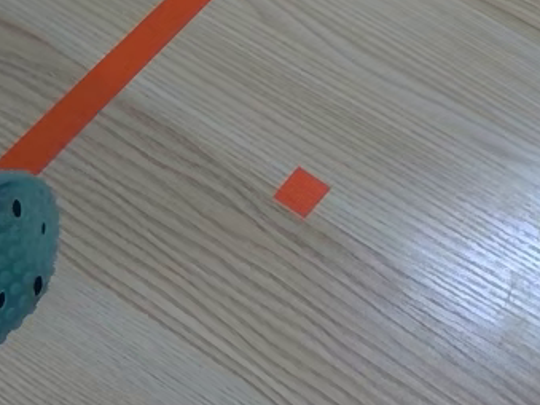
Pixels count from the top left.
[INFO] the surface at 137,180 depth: 12.0 inches
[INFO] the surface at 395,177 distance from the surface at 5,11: 8.8 inches
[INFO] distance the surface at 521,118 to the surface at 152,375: 8.6 inches
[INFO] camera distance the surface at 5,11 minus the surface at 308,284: 2.5 inches
